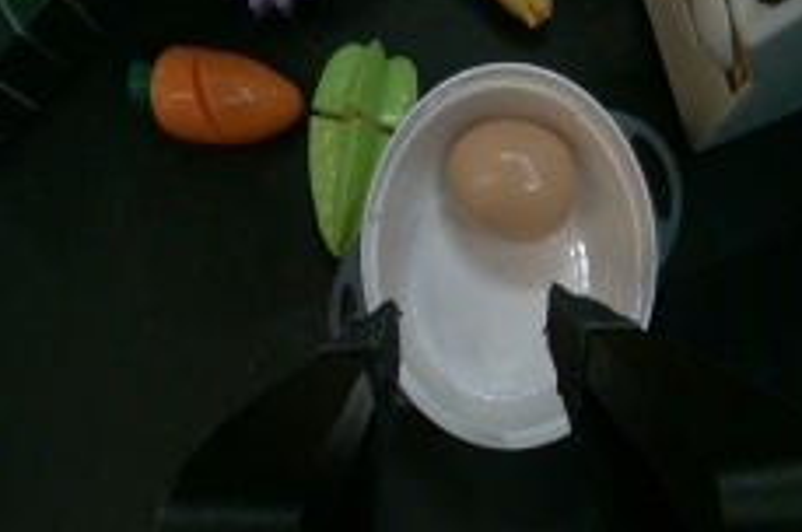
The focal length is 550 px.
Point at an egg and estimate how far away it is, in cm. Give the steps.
Position in the image: (516, 180)
Edge pixels: (446, 180), (576, 180)
Size in the image = 576 − 446 = 130 px
Real size ≈ 5.6 cm
Depth = focal length × real size ÷ size in the image = 550 × 5.6 ÷ 130 = 23.7 cm
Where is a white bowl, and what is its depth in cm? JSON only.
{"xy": [474, 302], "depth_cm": 25.5}
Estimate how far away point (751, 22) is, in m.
0.166
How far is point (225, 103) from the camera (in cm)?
24.7
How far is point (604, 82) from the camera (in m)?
0.268
